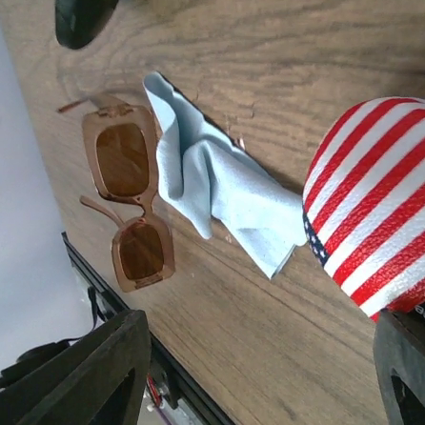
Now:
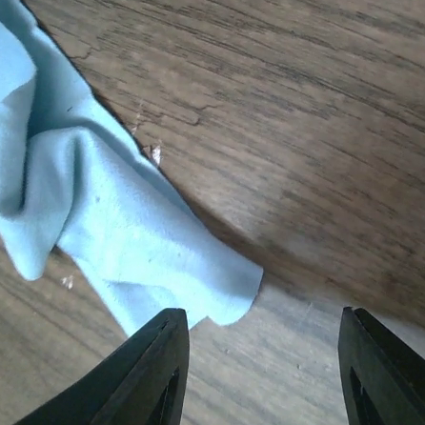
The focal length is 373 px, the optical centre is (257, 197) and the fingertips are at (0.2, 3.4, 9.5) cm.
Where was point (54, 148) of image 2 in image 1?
[193, 156]
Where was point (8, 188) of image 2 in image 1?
[172, 183]
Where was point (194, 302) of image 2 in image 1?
[285, 234]
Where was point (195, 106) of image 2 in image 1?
[249, 105]
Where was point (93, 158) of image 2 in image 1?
[212, 156]
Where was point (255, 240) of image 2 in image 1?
[304, 182]
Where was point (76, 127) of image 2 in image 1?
[200, 140]
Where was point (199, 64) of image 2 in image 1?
[242, 79]
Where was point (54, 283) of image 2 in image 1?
[222, 241]
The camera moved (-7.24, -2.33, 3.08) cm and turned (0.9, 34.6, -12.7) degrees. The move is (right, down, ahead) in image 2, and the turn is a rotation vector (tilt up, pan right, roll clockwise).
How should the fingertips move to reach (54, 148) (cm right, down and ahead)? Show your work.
Same point in image 1: (193, 156)
Lens distortion: small
Corrected for the turn = (193, 156) rotated by (-0.9, -34.6, 12.7) degrees = (-87, 99)
Parallax in x = -87 − 54 = -141 px
Pixels from centre = -87 − 257 = -344 px
Depth = (focal length × move right − pixels from centre × move ahead) ÷ parallax = (373 × (-7.24) − (-344) × 3.08) ÷ (-141) = (-2700.52 − (-1059.52)) ÷ (-141) = -1641 ÷ (-141) = 11.6 cm
Right of the camera = (x − centre x) × depth ÷ focal length = (54 − 257) × 11.6 ÷ 373 = -6.3 cm
Down from the camera = (y − centre y) × depth ÷ focal length = (148 − 197) × 11.6 ÷ 373 = -1.5 cm
Offset = (right, down, depth) − fingertips = (-6.3, -1.5, 11.6) − (0.2, 3.4, 9.5) = (-6.5, -4.9, 2.1) cm
Would the fingertips close on that exact spot? no
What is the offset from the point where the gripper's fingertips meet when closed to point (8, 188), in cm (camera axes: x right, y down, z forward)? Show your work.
Same point in image 1: (172, 183)
Lens distortion: small
Corrected for the turn = (172, 183) rotated by (-0.9, -34.6, 12.7) degrees = (-138, 125)
Parallax in x = -138 − 8 = -146 px
Pixels from centre = -138 − 257 = -395 px
Depth = (focal length × move right − pixels from centre × move ahead) ÷ parallax = (373 × (-7.24) − (-395) × 3.08) ÷ (-146) = (-2700.52 − (-1216.6)) ÷ (-146) = -1483.92 ÷ (-146) = 10.2 cm
Right of the camera = (x − centre x) × depth ÷ focal length = (8 − 257) × 10.2 ÷ 373 = -6.8 cm
Down from the camera = (y − centre y) × depth ÷ focal length = (188 − 197) × 10.2 ÷ 373 = -0.2 cm
Offset = (right, down, depth) − fingertips = (-6.8, -0.2, 10.2) − (0.2, 3.4, 9.5) = (-7.0, -3.6, 0.7) cm
Would the fingertips close on that exact spot? no
